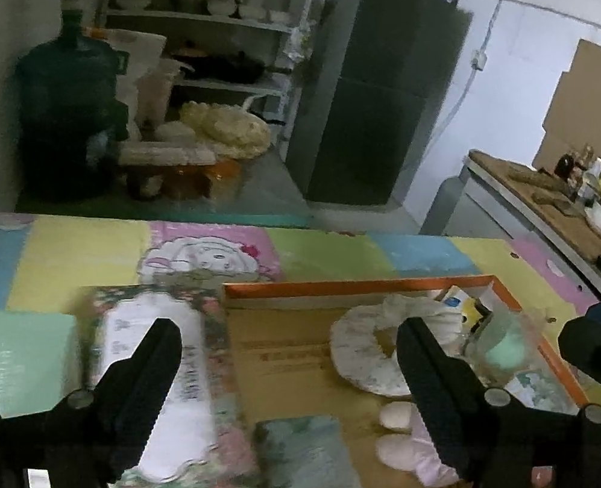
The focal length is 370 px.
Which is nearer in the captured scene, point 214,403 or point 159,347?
point 159,347

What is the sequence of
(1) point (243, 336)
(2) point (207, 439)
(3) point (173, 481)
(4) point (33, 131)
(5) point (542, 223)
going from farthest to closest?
(5) point (542, 223), (4) point (33, 131), (1) point (243, 336), (2) point (207, 439), (3) point (173, 481)

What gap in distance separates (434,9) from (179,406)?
6.648 feet

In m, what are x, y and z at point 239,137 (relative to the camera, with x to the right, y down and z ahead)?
(-0.197, -0.341, 1.143)

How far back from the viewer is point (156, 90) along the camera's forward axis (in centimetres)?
115.0

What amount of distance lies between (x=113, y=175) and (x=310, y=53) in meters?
1.569

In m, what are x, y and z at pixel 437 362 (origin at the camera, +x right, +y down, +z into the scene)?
(0.037, 0.032, 0.091)

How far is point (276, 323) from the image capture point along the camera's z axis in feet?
0.956

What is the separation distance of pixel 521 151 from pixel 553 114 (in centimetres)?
26.7

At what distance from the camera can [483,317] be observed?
30.1cm

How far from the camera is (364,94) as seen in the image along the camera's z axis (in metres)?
1.801

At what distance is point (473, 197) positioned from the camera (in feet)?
3.942

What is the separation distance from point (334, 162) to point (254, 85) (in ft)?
2.011

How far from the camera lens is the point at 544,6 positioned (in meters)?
1.219

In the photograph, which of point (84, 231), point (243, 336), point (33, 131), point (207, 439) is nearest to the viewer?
point (207, 439)

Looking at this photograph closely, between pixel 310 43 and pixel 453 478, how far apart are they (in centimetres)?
221.4

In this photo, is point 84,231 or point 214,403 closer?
point 214,403

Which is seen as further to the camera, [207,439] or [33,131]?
[33,131]

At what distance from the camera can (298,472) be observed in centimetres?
17.0

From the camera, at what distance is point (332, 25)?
68.37 inches

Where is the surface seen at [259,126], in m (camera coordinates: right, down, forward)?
(-0.134, -0.386, 1.169)

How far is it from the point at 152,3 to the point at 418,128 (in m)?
1.702

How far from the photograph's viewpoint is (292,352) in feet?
0.892
